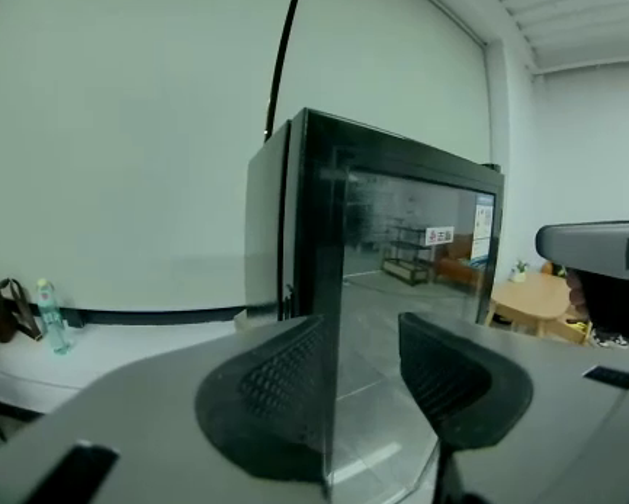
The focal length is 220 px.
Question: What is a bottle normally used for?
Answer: It is normally used to hold liquids such as drinking water.

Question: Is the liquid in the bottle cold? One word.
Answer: Unknown

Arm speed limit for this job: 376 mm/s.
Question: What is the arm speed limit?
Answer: The arm speed limit is 376 mm/s.

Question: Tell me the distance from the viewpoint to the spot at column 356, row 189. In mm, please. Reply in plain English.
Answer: In camera coordinates, the spot at column 356, row 189 has a depth of 174 mm.

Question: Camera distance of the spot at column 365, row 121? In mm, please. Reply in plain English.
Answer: Measured from the camera, the spot at column 365, row 121 is 904 mm away.

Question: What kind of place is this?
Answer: It is an indoor room with pale walls and a wooden table off to the right.

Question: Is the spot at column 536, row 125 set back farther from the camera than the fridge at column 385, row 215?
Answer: Yep.

